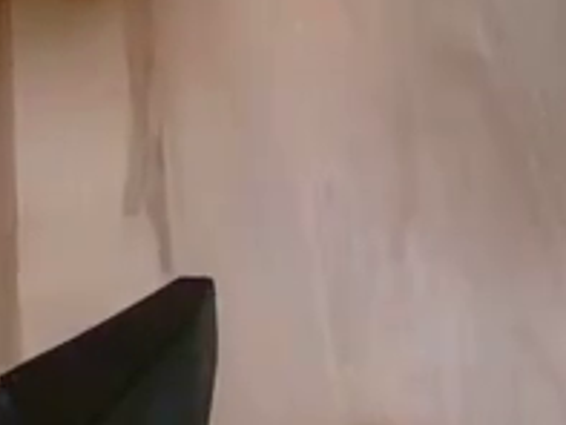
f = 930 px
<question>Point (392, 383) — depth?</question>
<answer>It's 28.2 centimeters away.</answer>
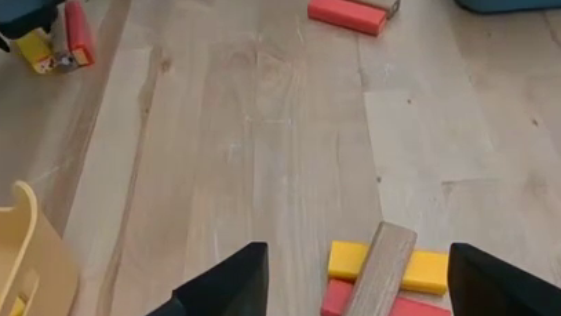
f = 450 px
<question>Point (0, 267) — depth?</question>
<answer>It's 32.1 centimeters away.</answer>
